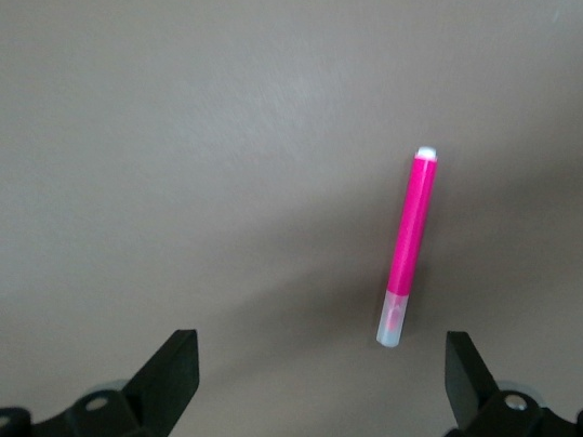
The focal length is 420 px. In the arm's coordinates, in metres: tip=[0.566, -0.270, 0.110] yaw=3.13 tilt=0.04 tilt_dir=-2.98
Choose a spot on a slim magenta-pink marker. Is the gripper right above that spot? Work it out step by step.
Slim magenta-pink marker: pixel (422, 177)
Where the gripper would land: (326, 261)
Offset right in the image: about 0.062 m
Offset up in the image: about 0.056 m
Image right, in the arm's axes = (cos(yaw), sin(yaw)) = (cos(3.13), sin(3.13)) = (-1.000, 0.012)
Image up, in the arm's axes = (-sin(yaw), cos(yaw)) = (-0.012, -1.000)
Move = offset right * image right + offset up * image up = 0.062 * (-1.000, 0.012) + 0.056 * (-0.012, -1.000) = (-0.063, -0.055) m
Goal = tip + move = (0.566, -0.270) + (-0.063, -0.055) = (0.503, -0.325) m
Length of the move = sqrt((-0.063)^2 + (-0.055)^2) = 0.084 m
Lined up (within 0.02 m)? 0.084 >= 0.02, so no
